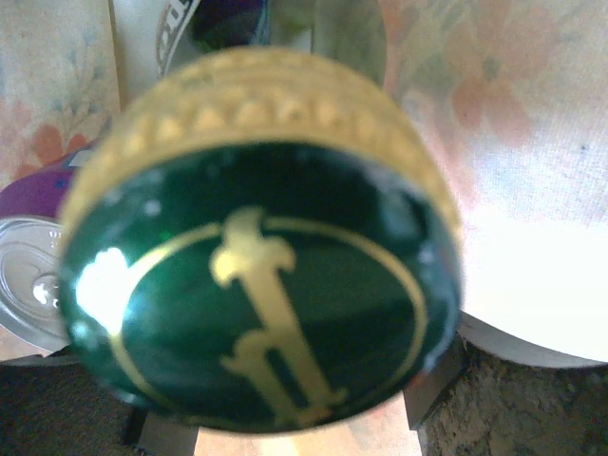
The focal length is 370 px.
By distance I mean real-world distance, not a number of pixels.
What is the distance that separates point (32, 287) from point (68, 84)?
0.124 meters

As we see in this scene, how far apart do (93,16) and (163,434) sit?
7.23 inches

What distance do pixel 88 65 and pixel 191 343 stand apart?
202 mm

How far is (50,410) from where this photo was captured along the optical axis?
0.149 ft

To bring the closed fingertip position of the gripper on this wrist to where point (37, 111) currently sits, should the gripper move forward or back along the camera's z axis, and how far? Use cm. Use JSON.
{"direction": "forward", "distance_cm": 4.2}

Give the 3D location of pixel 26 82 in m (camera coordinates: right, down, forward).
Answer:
(-0.141, -0.075, 0.185)

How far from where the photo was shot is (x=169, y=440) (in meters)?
0.075

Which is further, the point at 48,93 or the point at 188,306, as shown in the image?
the point at 48,93

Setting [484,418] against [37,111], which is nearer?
[484,418]

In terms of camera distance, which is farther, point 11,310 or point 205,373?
point 11,310

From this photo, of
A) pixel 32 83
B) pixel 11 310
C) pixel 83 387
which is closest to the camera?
pixel 83 387

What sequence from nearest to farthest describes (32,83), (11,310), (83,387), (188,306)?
(188,306), (83,387), (11,310), (32,83)

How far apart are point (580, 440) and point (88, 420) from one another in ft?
0.205

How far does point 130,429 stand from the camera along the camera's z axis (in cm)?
6.2

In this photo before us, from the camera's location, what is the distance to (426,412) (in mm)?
80

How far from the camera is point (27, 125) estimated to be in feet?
0.636

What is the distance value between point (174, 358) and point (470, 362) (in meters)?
0.055

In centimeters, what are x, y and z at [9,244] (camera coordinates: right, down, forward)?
(-8.5, 0.3, 10.5)

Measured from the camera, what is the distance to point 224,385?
31mm

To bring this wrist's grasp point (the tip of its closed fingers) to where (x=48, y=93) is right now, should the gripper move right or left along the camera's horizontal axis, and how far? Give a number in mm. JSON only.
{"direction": "left", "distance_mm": 131}

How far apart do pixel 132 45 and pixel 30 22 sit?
0.149 ft

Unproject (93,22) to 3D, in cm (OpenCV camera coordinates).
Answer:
(-9.9, -9.8, 17.1)

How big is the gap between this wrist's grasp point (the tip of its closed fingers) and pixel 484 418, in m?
0.097

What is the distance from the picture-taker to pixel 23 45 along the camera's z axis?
176mm

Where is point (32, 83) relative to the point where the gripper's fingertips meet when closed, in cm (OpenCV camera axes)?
(-13.7, -9.3, 3.5)

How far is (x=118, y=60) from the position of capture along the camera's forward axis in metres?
0.180

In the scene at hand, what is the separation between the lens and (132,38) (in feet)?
0.575
